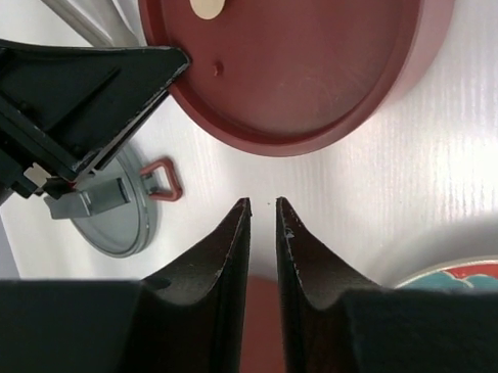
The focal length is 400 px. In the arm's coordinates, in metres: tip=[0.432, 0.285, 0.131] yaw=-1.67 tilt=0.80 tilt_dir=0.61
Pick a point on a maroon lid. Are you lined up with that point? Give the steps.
Maroon lid: pixel (304, 52)
Going straight down, the gripper lands at: (366, 137)
Error right in the picture ≈ -0.009 m
Error up in the picture ≈ 0.051 m
Picture right, in the arm's axes = (cos(yaw), sin(yaw)) = (cos(-1.67), sin(-1.67)) = (-0.099, -0.995)
Picture up, in the arm's axes = (-sin(yaw), cos(yaw)) = (0.995, -0.099)
Move = error right × picture right + error up × picture up = -0.009 × (-0.099, -0.995) + 0.051 × (0.995, -0.099) = (0.052, 0.004) m
Goal = tip + move = (0.432, 0.285) + (0.052, 0.004) = (0.484, 0.289) m
Distance to move = √(0.052² + 0.004²) = 0.052 m
Lined up (within 0.02 m)? 0.052 ≥ 0.02, so no
